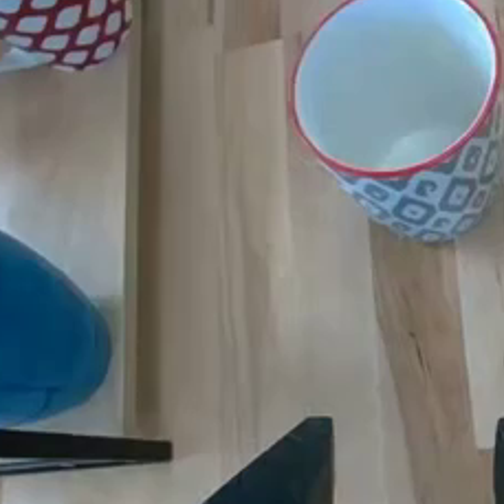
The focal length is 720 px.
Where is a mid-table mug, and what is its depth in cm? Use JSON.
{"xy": [395, 82], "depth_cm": 33.2}
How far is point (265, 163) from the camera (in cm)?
40.4
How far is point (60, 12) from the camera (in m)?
0.35
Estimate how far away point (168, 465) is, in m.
0.38
